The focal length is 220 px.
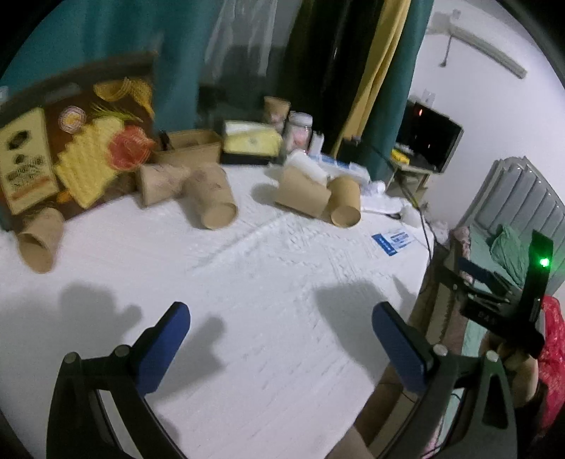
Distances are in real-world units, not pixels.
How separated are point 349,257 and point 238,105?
1129mm

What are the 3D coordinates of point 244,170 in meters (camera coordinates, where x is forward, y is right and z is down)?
(0.469, -0.079, -0.160)

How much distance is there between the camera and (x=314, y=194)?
356 mm

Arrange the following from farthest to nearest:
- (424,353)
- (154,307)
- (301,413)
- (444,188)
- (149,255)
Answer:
(444,188), (149,255), (154,307), (301,413), (424,353)

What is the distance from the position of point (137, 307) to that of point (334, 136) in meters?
1.014

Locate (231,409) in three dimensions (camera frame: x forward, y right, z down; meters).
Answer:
(0.156, -0.045, 0.159)

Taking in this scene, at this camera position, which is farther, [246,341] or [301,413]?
[246,341]

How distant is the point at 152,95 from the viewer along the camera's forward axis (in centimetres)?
25.2

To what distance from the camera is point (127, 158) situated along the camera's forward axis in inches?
11.42

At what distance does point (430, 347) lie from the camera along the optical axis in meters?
0.064

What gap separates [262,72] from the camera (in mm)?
983

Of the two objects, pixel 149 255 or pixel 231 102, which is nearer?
pixel 149 255

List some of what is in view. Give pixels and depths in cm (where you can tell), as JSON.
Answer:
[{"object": "blue card", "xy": [394, 242], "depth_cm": 39.6}, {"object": "paper cups", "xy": [215, 201], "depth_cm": 28.7}, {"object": "teal curtain", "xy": [88, 42]}, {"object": "cracker box", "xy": [71, 152]}, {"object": "table", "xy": [268, 282], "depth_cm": 27.3}]

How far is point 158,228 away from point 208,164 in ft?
0.419

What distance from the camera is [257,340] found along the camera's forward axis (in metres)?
0.216

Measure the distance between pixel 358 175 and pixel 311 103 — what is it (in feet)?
2.199

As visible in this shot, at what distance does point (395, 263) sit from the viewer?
352mm

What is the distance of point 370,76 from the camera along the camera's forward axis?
0.669 m
